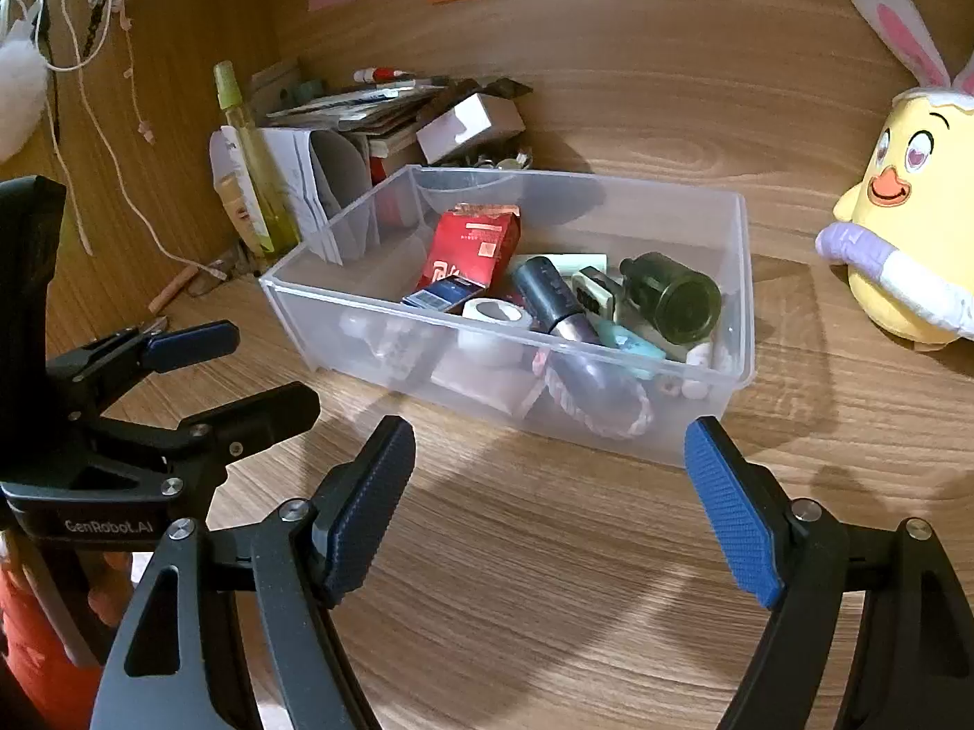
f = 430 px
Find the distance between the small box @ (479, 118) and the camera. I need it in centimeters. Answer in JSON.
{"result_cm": 32.4}

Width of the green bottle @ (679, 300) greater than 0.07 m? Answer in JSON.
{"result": false}

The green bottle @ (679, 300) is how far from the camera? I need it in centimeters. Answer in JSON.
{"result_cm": 21.7}

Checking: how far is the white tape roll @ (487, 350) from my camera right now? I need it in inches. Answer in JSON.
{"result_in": 6.9}

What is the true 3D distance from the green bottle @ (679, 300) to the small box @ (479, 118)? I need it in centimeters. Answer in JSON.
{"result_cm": 22.5}

